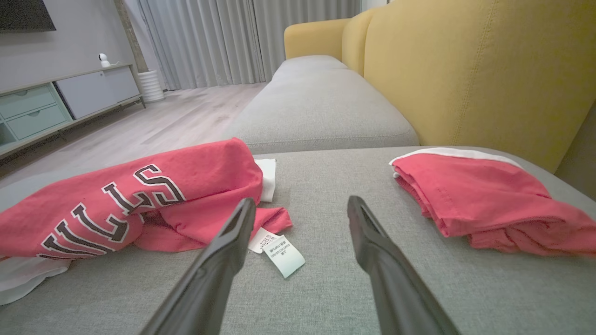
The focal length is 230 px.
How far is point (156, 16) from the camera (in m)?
3.114
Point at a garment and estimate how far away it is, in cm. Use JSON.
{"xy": [156, 203], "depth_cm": 21.9}
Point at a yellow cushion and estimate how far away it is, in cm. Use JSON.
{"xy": [481, 65], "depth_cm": 43.7}
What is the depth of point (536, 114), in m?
0.459
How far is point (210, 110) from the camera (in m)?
2.277
